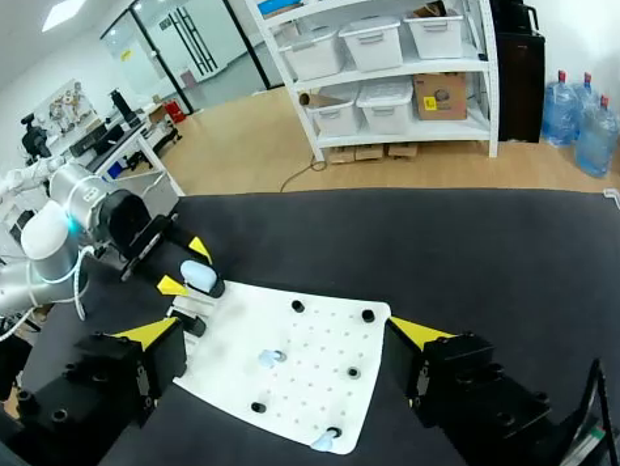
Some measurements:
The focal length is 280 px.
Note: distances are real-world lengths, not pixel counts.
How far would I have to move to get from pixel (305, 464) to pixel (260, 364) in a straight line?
~0.12 metres
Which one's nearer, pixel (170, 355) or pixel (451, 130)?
Pixel (170, 355), by the look of it.
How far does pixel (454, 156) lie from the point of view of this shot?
Looks like 1.46 metres.
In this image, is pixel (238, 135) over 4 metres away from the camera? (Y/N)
N
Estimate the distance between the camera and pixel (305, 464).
Close to 0.19 metres.
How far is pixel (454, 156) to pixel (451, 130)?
Straight line: 0.16 metres.
